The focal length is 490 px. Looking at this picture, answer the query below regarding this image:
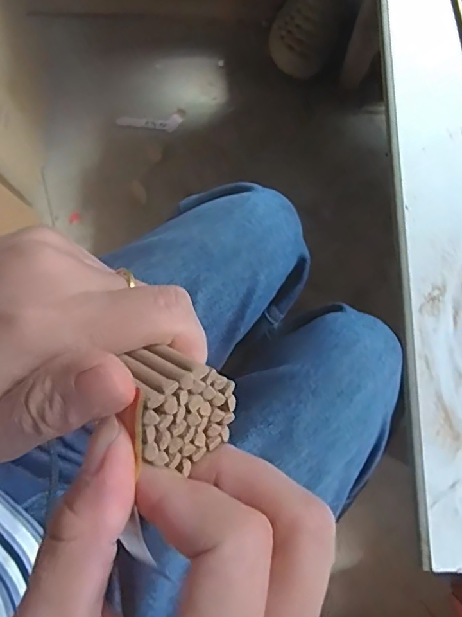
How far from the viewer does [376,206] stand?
2.638ft

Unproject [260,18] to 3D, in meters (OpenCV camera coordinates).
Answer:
(0.057, -0.562, 0.900)

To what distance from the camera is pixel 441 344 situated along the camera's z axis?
0.42 metres

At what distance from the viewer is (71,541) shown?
0.13 meters

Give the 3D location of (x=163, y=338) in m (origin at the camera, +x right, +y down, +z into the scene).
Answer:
(-0.020, 0.008, 0.150)

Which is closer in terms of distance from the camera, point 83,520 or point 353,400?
point 83,520

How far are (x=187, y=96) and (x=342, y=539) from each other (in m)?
0.82

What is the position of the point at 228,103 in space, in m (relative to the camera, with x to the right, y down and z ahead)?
(-0.004, -0.398, 0.921)

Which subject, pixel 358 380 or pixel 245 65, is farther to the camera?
pixel 245 65

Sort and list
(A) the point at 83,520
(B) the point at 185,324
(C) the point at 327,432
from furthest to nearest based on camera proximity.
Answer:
(C) the point at 327,432, (B) the point at 185,324, (A) the point at 83,520

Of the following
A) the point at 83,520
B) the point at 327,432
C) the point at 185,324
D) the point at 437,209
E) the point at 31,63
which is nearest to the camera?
the point at 83,520

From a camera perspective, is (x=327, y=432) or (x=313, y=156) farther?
(x=313, y=156)

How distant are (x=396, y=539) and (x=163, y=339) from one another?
794mm

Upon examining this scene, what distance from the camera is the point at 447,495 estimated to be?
1.303 feet

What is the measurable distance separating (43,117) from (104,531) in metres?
0.89

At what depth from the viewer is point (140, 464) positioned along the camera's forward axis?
0.14 meters

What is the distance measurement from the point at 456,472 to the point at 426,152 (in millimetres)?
281

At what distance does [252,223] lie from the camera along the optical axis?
0.41 meters

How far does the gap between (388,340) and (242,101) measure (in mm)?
665

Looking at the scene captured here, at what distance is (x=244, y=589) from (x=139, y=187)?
0.83 meters

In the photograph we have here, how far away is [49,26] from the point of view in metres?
0.92

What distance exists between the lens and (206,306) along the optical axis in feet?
1.38

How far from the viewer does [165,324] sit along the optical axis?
0.489 ft
